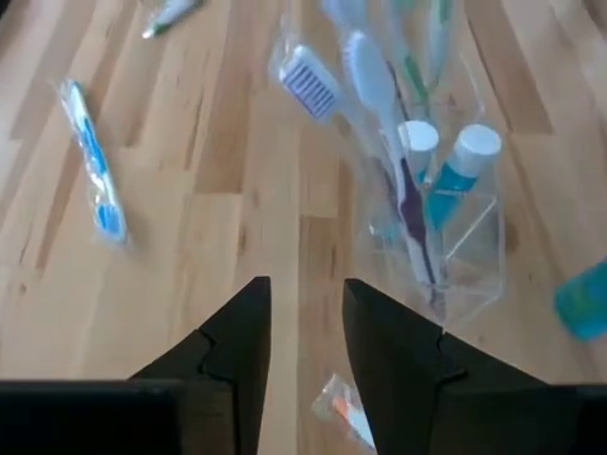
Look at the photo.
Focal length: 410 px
Where along the depth axis is the surface at (57, 362), counting from the camera? Report lengths in mm. Tell me briefly.

About 248 mm.

How do the surface at (568, 65) and the surface at (71, 164) compare, which is closer to the camera? Tell me briefly.

The surface at (71, 164) is the nearer one.

Of the two, the surface at (417, 325) and the surface at (101, 334), which is closest to the camera? Tell me briefly.

The surface at (417, 325) is closest.

Find the distance between the surface at (576, 329) and the camera. Report lengths in mm. Tell me briefly.

About 273 mm from the camera.

I'd like the distance from the camera to the surface at (526, 129). Report lengths in mm. Tell me briefly.

The camera is 369 mm from the surface at (526, 129).

For the log: distance between the surface at (526, 129) and the surface at (57, 362)? Report lengths in mm. Tell me briefly.

Best guess: 408 mm.

What's the 3D distance the surface at (71, 164) to the surface at (576, 329)? Report lengths in mm. Tell me briefly.

The distance is about 389 mm.

